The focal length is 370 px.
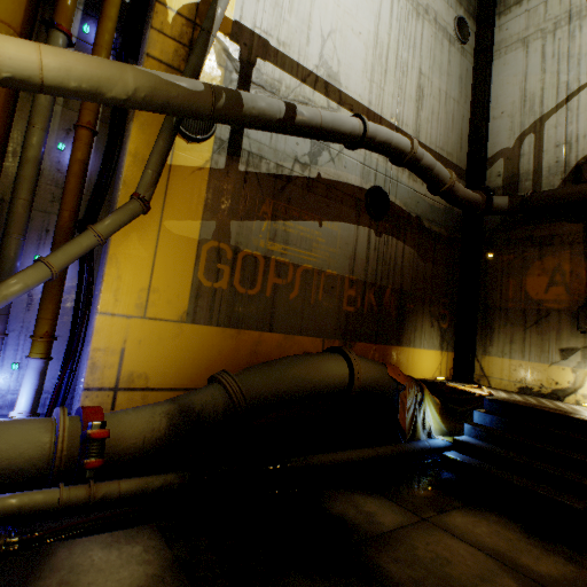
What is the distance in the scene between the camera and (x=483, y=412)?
24.2 ft

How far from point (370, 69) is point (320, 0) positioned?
1.85 m

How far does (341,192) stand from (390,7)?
5263 millimetres

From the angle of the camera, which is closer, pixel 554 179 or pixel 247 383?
pixel 247 383

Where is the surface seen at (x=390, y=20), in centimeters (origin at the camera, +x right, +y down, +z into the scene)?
(242, -689, 903)

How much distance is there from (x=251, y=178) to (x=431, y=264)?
19.2 ft

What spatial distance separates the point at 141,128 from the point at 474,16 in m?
11.9

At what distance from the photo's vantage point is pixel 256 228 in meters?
6.70

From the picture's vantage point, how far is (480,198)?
9263mm

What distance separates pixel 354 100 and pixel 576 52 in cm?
627

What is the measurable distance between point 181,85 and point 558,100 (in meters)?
10.1

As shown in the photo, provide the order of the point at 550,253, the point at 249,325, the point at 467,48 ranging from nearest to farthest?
the point at 249,325, the point at 550,253, the point at 467,48

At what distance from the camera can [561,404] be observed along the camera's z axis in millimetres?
8306

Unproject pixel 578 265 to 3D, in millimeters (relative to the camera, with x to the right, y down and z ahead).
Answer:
(6680, -685, 8925)

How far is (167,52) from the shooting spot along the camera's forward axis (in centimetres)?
564

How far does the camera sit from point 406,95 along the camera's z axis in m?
9.43

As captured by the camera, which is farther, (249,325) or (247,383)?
(249,325)

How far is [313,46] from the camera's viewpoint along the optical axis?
24.6ft

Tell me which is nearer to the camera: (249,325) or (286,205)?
(249,325)

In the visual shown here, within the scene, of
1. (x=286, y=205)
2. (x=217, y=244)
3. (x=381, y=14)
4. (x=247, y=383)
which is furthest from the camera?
(x=381, y=14)

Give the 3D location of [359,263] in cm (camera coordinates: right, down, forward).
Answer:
(148, -71, 837)

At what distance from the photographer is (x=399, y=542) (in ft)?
13.5

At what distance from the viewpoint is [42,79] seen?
371cm
